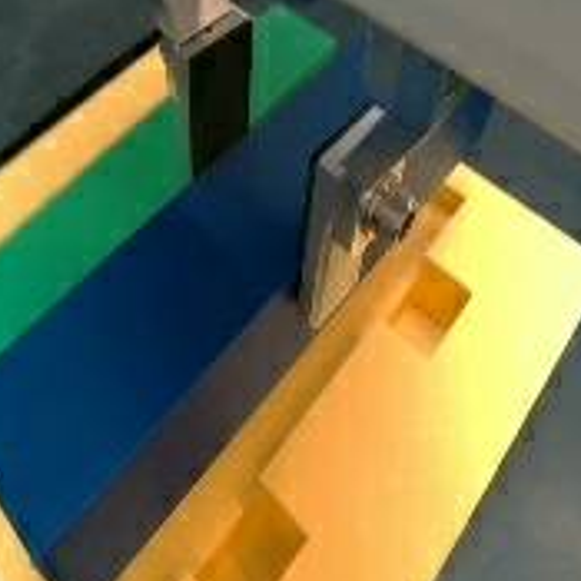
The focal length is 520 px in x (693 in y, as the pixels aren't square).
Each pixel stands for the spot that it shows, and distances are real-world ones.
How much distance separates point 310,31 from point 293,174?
0.125 meters

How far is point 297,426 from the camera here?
0.188 metres

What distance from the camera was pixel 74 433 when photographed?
0.100 metres

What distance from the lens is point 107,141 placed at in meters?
0.252

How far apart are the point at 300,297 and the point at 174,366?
36 millimetres

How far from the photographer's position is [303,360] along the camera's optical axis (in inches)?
8.05

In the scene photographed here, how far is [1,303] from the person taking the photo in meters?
0.173

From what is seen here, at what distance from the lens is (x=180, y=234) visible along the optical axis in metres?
0.131

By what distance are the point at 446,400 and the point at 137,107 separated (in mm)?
182

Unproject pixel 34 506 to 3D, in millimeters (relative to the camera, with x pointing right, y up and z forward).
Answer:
(-48, -31, 92)

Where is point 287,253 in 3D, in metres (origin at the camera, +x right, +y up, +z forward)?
(-0.001, 0.007, 0.132)

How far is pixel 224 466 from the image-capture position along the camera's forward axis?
0.607ft

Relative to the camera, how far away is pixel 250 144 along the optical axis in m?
0.151

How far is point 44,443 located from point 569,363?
0.828 ft

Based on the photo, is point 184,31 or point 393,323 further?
point 393,323

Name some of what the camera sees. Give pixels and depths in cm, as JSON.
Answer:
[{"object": "yellow board", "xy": [449, 479], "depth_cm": 18.0}, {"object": "bars", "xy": [137, 323], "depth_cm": 11.6}]

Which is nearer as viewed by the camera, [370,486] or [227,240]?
[227,240]

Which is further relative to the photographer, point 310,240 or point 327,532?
point 327,532
